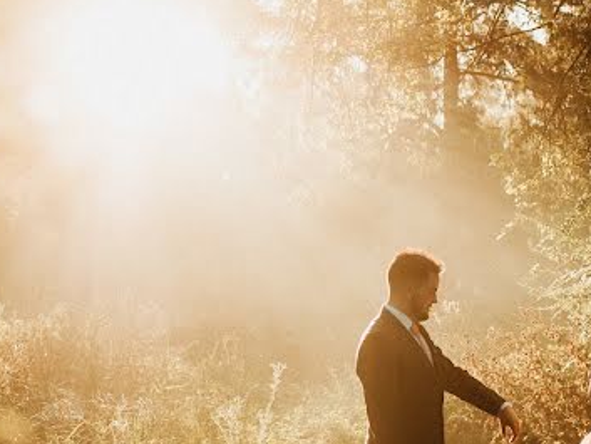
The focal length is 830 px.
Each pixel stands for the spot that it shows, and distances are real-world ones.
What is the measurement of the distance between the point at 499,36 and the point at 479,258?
587 inches

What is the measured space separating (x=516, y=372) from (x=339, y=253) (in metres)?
12.9

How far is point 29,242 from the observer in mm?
21365

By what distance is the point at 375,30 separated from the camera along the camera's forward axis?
8855mm

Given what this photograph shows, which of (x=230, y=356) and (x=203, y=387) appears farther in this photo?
(x=230, y=356)

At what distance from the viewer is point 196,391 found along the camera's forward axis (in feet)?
30.4

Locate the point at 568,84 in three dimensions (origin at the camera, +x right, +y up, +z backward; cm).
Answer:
(268, 135, -821)

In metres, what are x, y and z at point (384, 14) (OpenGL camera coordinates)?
(0.95, 2.24, -8.97)

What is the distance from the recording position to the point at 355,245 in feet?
72.9

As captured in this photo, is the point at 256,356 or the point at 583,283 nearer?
the point at 583,283

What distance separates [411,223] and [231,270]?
16.5 ft

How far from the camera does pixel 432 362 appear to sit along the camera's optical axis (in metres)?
4.54

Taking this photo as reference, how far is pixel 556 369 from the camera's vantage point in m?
9.10

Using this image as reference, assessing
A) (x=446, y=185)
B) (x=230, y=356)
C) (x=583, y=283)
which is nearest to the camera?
(x=583, y=283)

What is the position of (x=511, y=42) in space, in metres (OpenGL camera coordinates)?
(2.24, 1.86, -8.68)

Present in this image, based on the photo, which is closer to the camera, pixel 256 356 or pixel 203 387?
pixel 203 387

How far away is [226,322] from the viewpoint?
53.6ft

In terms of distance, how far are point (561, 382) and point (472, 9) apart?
13.1 feet

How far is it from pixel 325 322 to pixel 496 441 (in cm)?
936

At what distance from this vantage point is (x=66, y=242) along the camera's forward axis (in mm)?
21559

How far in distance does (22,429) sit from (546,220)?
6.51 m

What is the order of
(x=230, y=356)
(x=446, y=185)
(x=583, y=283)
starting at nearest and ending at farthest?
(x=583, y=283) < (x=230, y=356) < (x=446, y=185)

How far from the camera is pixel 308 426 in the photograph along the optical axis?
966 cm
